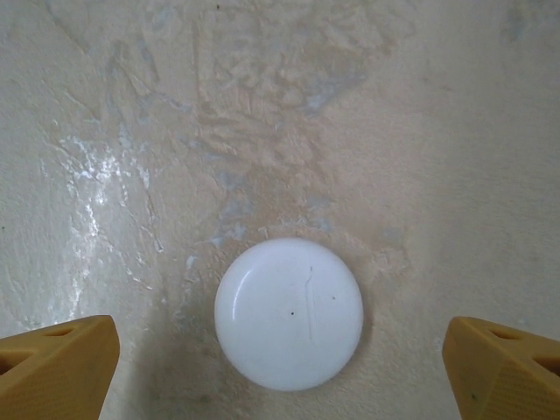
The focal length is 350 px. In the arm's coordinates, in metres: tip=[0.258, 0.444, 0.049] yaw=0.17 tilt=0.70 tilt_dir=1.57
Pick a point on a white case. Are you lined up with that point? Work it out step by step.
White case: at (289, 314)
Going straight down, the gripper lands at: (274, 326)
Error right in the picture ≈ 0.005 m
Error up in the picture ≈ 0.003 m
Picture right, in the arm's axes = (cos(yaw), sin(yaw)) = (cos(0.17), sin(0.17)) = (0.986, 0.169)
Picture up, in the arm's axes = (-sin(yaw), cos(yaw)) = (-0.169, 0.986)
Move = error right · picture right + error up · picture up = 0.005 · (0.986, 0.169) + 0.003 · (-0.169, 0.986) = (0.004, 0.004) m
Goal = tip + move = (0.258, 0.444) + (0.004, 0.004) = (0.262, 0.448) m
Distance to move = √(0.004² + 0.004²) = 0.006 m
Lined up (within 0.02 m)? 0.006 < 0.02, so yes
